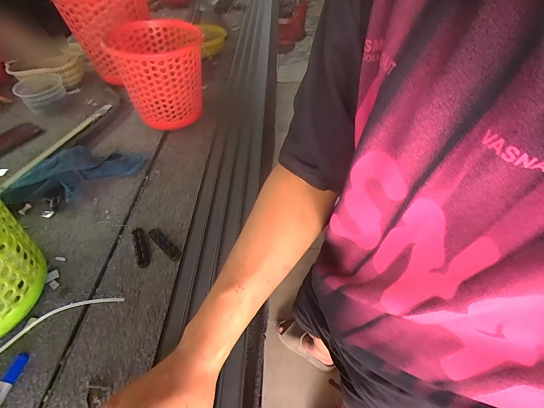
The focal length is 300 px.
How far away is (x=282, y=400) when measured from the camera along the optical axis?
1.198m

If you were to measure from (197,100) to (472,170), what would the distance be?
647mm

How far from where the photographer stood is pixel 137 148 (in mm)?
698

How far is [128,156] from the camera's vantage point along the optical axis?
65.9cm

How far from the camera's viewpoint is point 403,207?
23.1 centimetres

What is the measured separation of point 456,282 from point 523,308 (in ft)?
0.139

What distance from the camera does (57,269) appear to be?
18.45 inches

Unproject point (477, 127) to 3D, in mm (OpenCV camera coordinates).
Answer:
(119, -44, 177)

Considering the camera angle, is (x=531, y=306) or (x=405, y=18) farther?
(x=405, y=18)

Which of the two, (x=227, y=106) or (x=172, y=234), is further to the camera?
(x=227, y=106)

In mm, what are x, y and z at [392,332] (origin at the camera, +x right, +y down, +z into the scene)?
(121, 129, 306)

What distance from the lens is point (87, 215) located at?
547mm

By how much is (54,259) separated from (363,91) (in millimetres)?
509

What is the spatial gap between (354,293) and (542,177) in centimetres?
19.8

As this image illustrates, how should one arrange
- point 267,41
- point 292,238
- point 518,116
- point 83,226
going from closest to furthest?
1. point 518,116
2. point 292,238
3. point 83,226
4. point 267,41

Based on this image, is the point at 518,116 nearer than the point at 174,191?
Yes

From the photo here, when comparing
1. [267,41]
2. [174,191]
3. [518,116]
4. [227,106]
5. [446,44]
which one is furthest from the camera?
[267,41]

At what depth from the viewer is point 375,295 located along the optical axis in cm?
28.5

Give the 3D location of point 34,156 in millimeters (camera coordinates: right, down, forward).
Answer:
(-508, -102, 649)

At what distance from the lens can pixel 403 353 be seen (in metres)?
0.299

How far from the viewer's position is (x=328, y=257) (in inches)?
16.26

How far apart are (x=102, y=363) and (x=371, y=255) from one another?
357mm

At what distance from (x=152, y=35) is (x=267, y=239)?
1.925 ft
